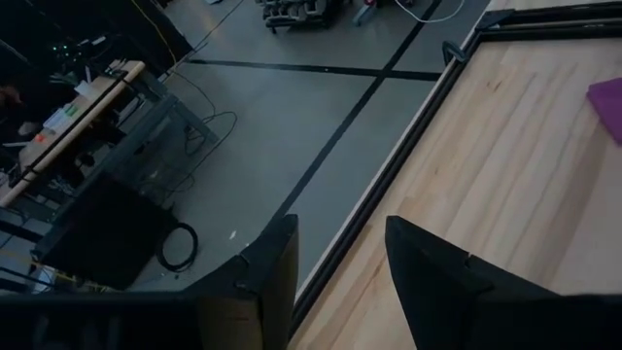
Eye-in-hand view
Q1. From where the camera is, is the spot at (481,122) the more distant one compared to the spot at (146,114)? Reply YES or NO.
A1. NO

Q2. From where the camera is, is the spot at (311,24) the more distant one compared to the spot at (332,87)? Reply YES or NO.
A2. YES

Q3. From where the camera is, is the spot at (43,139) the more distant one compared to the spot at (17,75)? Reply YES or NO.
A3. NO

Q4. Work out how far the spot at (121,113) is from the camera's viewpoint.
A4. approximately 2.40 m

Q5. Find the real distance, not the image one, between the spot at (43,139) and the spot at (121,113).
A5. approximately 0.53 m

